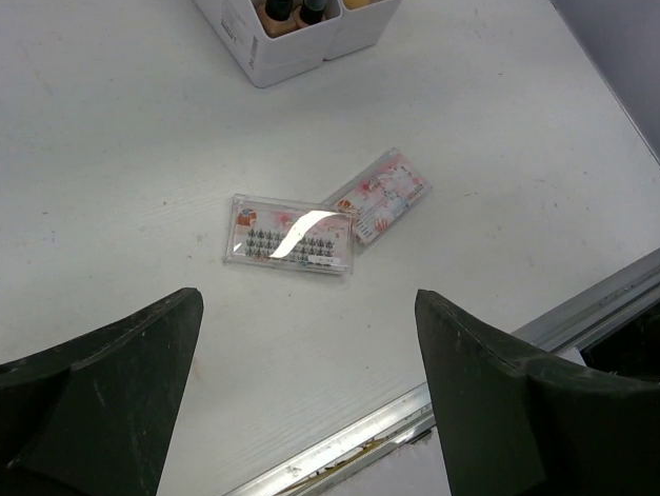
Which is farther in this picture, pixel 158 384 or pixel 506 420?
pixel 158 384

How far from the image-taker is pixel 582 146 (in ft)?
1.862

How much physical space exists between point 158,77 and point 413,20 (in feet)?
1.121

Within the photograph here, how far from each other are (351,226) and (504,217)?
0.661ft

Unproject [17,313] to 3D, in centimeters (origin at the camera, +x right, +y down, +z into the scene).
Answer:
(-23.9, 5.0, 30.7)

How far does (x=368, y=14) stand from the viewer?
438 millimetres

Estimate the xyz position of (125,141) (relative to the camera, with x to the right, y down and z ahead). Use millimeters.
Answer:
(-189, -98, 377)

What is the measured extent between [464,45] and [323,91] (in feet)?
0.773

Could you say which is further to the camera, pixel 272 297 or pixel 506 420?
pixel 272 297

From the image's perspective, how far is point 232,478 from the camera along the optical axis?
0.316m

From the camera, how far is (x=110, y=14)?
0.414 m

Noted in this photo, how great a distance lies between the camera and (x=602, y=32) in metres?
0.667

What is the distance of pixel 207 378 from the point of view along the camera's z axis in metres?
0.333

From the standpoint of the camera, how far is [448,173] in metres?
0.480

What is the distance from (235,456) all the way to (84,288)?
0.181 m

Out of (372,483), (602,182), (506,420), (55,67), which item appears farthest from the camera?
(602,182)

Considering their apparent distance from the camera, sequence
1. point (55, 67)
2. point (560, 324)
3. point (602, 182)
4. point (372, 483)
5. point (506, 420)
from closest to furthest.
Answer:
1. point (506, 420)
2. point (372, 483)
3. point (55, 67)
4. point (560, 324)
5. point (602, 182)

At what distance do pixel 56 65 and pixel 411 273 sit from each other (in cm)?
39.4

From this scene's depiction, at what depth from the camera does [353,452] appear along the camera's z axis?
350 mm

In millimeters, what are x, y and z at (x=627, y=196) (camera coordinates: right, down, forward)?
(404, -70, 563)

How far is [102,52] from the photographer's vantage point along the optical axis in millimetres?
398
